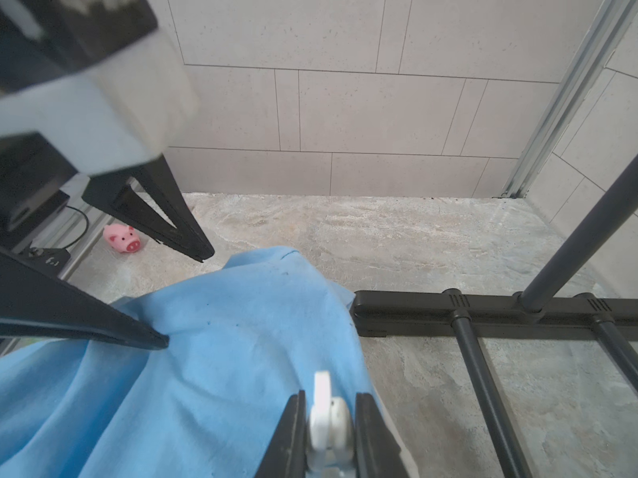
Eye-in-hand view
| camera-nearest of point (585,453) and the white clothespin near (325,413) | The white clothespin near (325,413) |
